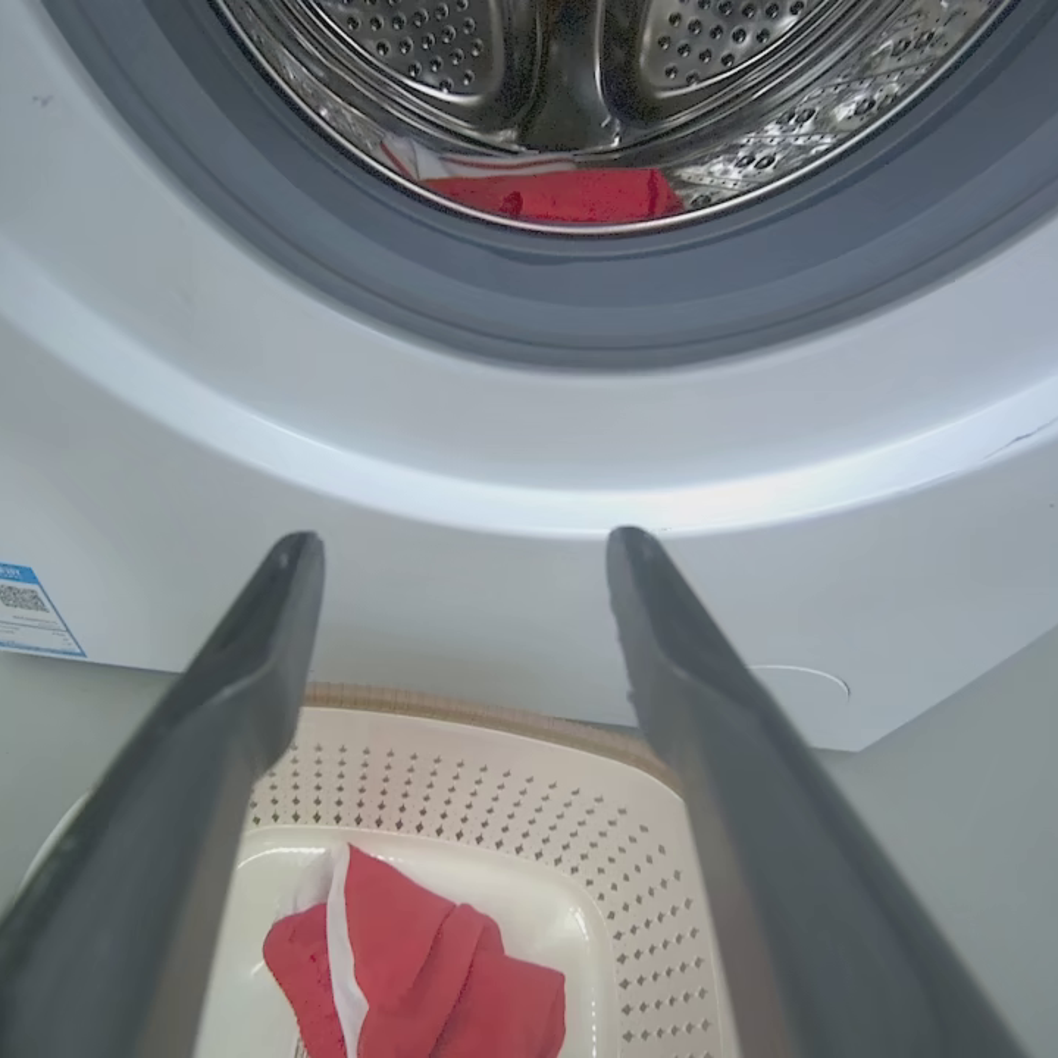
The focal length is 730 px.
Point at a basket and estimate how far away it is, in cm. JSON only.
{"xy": [632, 911], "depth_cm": 41.5}
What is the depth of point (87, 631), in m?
0.45
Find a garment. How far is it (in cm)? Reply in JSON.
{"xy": [426, 970], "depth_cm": 38.8}
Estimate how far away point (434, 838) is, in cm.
44.6
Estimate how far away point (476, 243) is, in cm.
30.4
